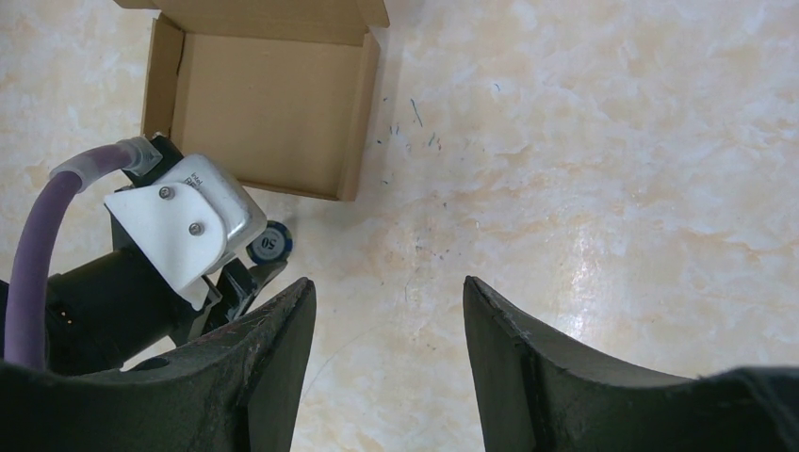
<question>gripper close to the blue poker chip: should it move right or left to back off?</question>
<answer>right</answer>
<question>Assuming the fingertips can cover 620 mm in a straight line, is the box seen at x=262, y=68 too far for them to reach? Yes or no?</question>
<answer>no</answer>
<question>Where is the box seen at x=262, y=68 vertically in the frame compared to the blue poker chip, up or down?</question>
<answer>up</answer>
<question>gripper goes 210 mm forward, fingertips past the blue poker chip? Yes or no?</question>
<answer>yes</answer>
